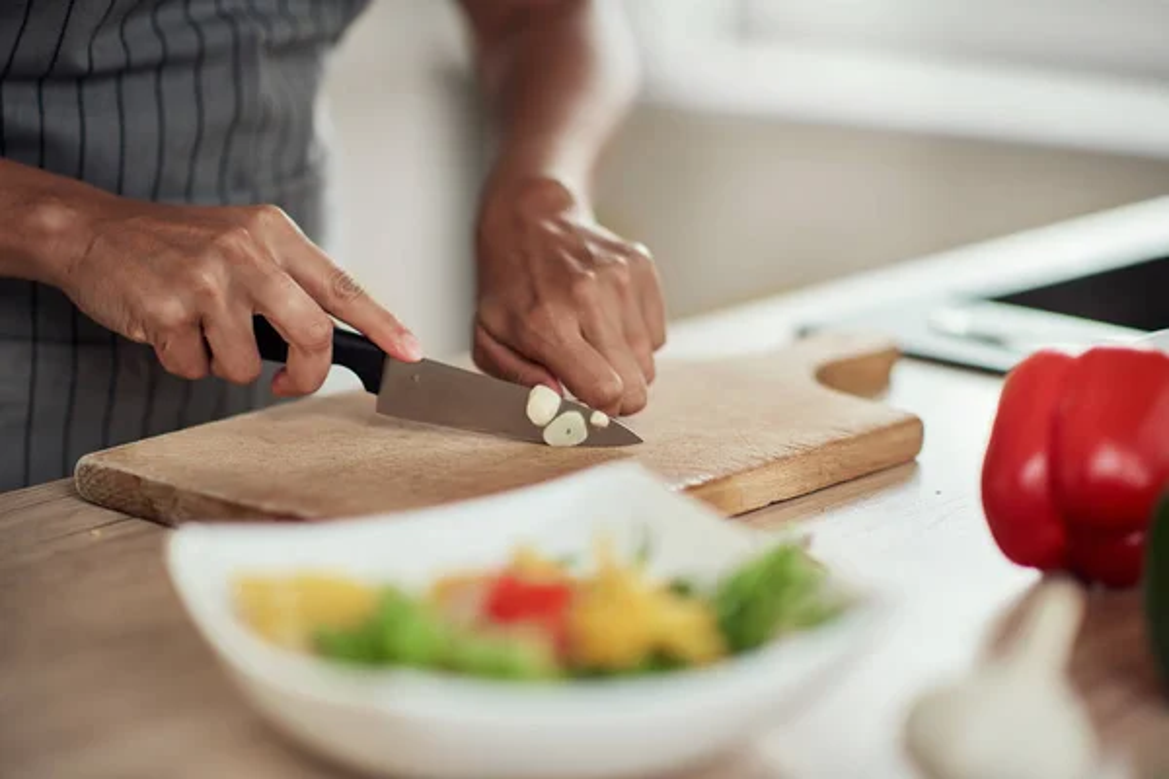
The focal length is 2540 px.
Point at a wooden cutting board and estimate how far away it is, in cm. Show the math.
Pixel: (421, 464)
Edge pixels: (76, 482), (912, 417)
Size in pixels = √((912 - 76)² + (482 - 417)²) = 839 px
Physical size ≈ 44.2 cm
Depth = focal length · physical size / size in pixels = 2540 · 44.2 / 839 = 133.8 cm
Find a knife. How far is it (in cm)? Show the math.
Pixel: (439, 390)
Edge pixels: (256, 335), (638, 441)
Size in pixels = √((638 - 256)² + (441 - 335)²) = 396 px
Physical size ≈ 21.4 cm
Depth = focal length · physical size / size in pixels = 2540 · 21.4 / 396 = 137.3 cm
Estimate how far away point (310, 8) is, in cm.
168.0
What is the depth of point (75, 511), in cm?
130.0
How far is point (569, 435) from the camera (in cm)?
135.6
